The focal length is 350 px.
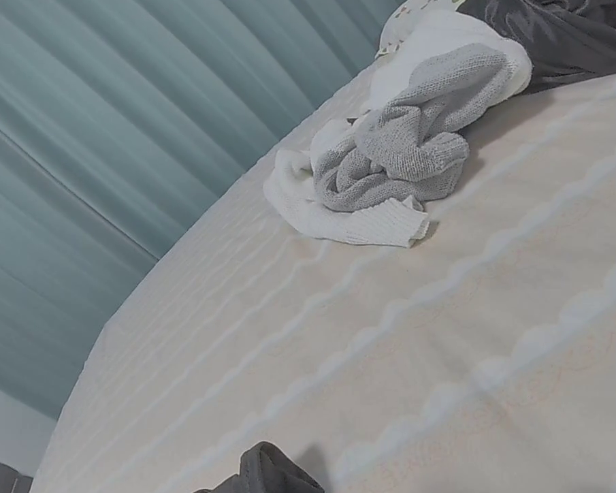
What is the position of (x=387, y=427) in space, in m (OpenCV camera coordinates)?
(0.041, 0.094, 0.166)

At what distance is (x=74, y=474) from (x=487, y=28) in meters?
0.91

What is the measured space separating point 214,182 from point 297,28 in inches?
28.58

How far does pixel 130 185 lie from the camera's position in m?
1.57

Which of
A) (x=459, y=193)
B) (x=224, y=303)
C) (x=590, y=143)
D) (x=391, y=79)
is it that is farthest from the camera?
(x=224, y=303)

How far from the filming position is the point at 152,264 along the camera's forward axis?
173.4 cm

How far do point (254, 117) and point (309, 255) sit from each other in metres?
1.28

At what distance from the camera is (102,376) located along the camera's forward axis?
827 mm

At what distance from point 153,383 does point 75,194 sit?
143.1 cm

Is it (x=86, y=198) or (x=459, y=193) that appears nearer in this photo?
(x=459, y=193)

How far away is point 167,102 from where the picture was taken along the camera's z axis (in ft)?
4.74

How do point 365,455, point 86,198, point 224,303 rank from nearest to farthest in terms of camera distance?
point 365,455
point 224,303
point 86,198

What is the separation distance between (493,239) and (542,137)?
4.70 inches

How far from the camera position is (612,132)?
20.3 centimetres

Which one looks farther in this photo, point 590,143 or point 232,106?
point 232,106

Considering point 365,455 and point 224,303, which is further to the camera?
point 224,303

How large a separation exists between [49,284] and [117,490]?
1786mm

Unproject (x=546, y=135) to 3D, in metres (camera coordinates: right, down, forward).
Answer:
(0.187, -0.101, 0.253)

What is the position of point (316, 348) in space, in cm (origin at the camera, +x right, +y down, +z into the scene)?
(0.5, 7.6, 25.9)

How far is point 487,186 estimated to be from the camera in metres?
0.26

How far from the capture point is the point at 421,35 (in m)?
0.37

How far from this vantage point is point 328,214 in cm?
35.2

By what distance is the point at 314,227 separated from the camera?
14.75 inches
